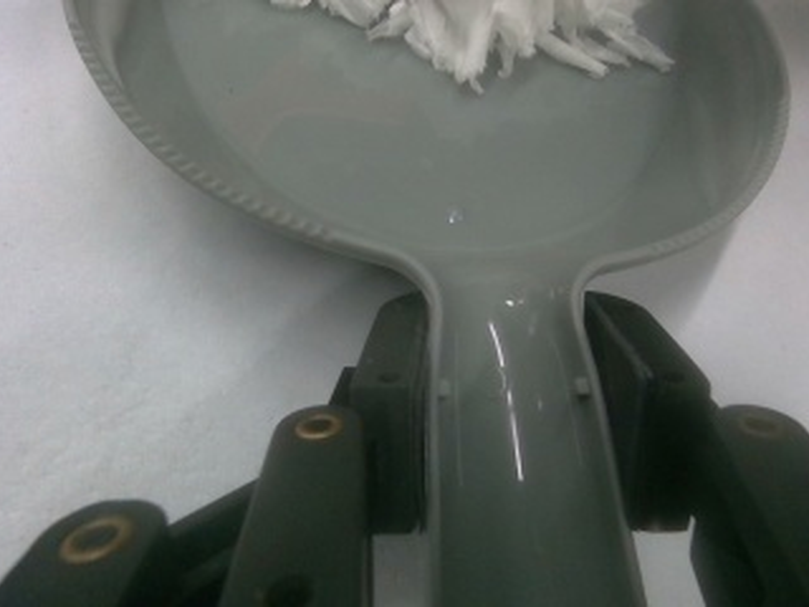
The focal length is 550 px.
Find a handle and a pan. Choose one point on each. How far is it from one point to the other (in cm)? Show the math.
Handle: pixel (532, 542), depth ≈ 7.2 cm
Pan: pixel (527, 185), depth ≈ 14.3 cm
Gap in the image plane ≈ 6.3 cm
Depth gap = 14.3 - 7.2 = 7.1 cm
Distance = √(gap in the image plane² + depth gap²) = √(6.3² + 7.1²) = 9.5 cm
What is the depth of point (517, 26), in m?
0.168
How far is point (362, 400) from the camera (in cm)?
7.3
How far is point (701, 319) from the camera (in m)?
0.143
